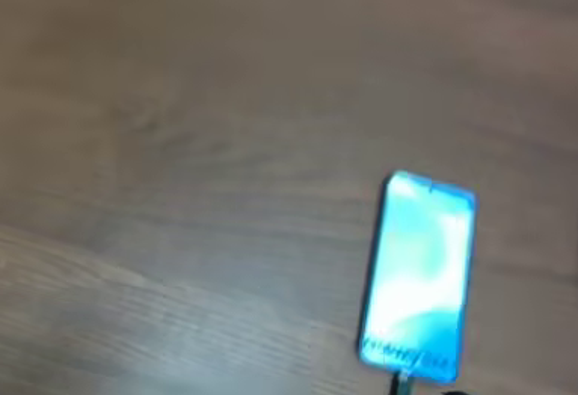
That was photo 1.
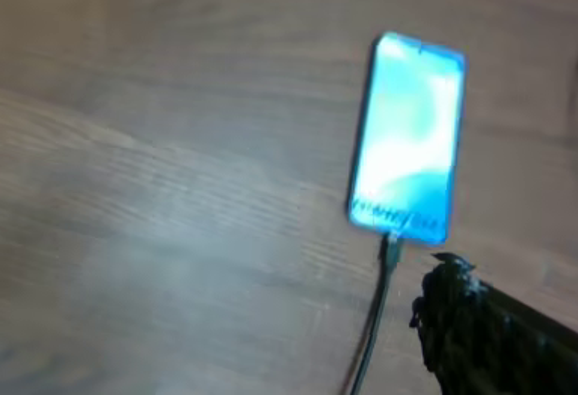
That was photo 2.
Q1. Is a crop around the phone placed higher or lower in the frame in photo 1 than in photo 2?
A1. lower

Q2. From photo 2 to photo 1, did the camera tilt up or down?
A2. up

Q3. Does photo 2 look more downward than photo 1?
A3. yes

